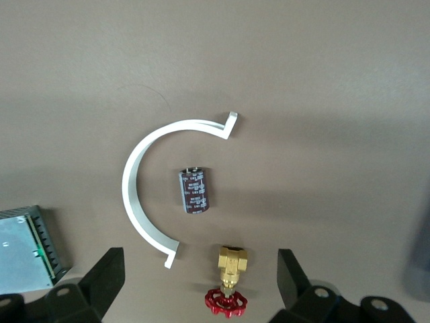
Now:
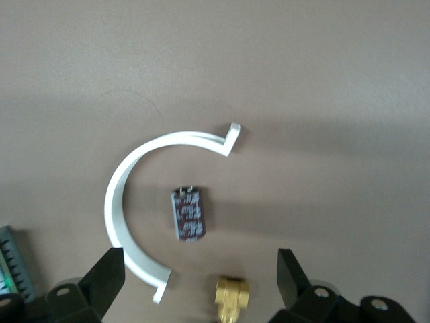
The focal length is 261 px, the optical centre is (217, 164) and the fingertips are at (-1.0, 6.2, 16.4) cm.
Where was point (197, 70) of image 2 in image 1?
[200, 66]
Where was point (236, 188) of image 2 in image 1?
[236, 169]
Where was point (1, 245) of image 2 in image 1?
[33, 220]
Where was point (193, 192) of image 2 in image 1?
[198, 171]
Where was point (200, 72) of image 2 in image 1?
[202, 67]
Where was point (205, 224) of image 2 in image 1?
[208, 199]
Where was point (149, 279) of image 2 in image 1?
[161, 248]
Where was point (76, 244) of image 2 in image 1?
[97, 221]
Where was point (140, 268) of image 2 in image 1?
[152, 239]
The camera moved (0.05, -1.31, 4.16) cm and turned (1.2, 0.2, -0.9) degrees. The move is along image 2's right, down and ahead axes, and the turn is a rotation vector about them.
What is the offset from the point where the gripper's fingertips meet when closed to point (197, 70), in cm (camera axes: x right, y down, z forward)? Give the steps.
In image 1: (200, 66)
Lens distortion: small
With the camera's turn undone = (200, 66) rotated by (-1.2, -0.2, 0.9) degrees = (201, 72)
Parallax in x = 201 - 197 = 4 px, too small to triangulate
Depth ≈ 24.1 cm
Right of the camera = (x - centre x) × depth / focal length = (197 - 217) × 24.1 / 261 = -1.8 cm
Down from the camera = (y - centre y) × depth / focal length = (70 - 164) × 24.1 / 261 = -8.7 cm
From the fingertips = (right, down, depth) - fingertips = (-1.8, -8.7, 24.1) - (-1.0, 6.2, 16.4) = (-0.8, -14.9, 7.7) cm
Between the fingers? no
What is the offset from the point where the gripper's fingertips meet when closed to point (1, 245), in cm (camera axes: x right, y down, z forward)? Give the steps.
In image 1: (33, 220)
Lens distortion: small
With the camera's turn undone = (33, 220) rotated by (-1.2, -0.2, 0.9) degrees = (30, 223)
Parallax in x = 30 - 1 = 29 px
Pixels from centre = 30 - 217 = -187 px
Depth = (focal length × move right - pixels from centre × move ahead) / parallax = (261 × 0.05 - (-187) × 4.16) / 29 = (13.05 - (-777.92)) / 29 = 790.97 / 29 = 27.3 cm
Right of the camera ≈ -22.8 cm
Down from the camera ≈ 8.5 cm
From the fingertips = (right, down, depth) - fingertips = (-22.8, 8.5, 27.3) - (-1.0, 6.2, 16.4) = (-21.8, 2.3, 10.9) cm
Between the fingers? no
